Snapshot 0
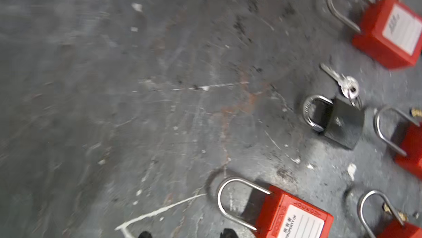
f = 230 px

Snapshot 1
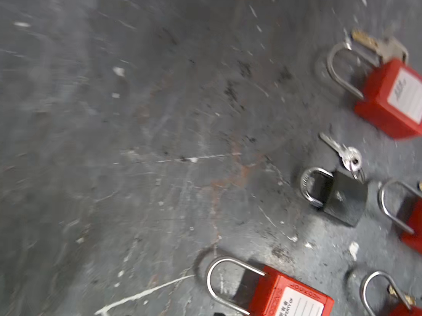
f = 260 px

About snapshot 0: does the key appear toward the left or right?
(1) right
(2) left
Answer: (1) right
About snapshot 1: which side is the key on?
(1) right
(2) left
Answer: (1) right
